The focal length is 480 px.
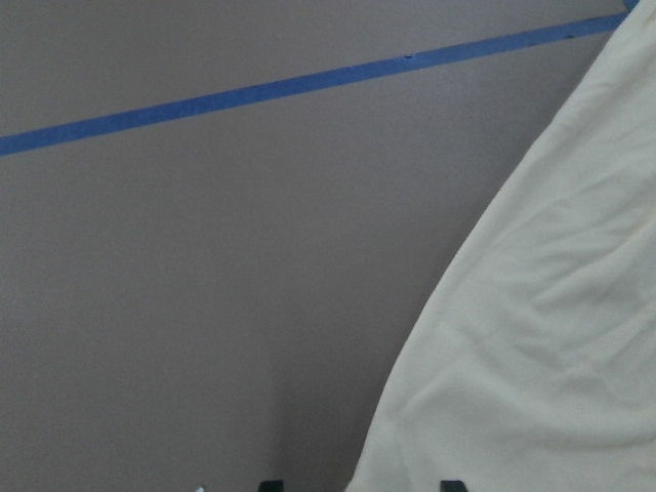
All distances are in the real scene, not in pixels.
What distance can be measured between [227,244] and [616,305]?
15.7 centimetres

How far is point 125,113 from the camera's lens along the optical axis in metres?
0.22

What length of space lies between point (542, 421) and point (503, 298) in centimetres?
4.6

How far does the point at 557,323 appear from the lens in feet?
0.60

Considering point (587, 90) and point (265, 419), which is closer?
point (265, 419)

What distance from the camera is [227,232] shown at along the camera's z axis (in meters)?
0.20

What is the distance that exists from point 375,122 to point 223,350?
122 mm

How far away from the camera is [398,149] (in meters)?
0.22

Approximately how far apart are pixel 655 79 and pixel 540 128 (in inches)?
2.70

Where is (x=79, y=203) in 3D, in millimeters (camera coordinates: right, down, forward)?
(-104, -19, 199)

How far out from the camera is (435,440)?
0.549 feet

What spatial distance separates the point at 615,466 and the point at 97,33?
0.29m

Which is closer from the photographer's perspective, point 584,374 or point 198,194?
point 584,374

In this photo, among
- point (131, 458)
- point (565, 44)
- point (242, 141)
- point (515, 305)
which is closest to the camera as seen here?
point (131, 458)

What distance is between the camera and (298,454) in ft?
0.55

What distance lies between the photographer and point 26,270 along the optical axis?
18.7cm

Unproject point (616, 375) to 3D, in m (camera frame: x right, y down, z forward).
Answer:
(0.108, 0.047, 0.177)

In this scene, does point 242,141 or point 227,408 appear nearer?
point 227,408

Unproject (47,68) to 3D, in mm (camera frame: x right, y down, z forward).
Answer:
(-133, -85, 224)

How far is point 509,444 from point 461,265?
0.222 feet

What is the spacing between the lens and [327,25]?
24.3 centimetres

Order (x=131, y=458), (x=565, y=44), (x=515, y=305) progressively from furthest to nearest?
1. (x=565, y=44)
2. (x=515, y=305)
3. (x=131, y=458)

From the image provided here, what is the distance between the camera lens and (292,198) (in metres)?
0.20
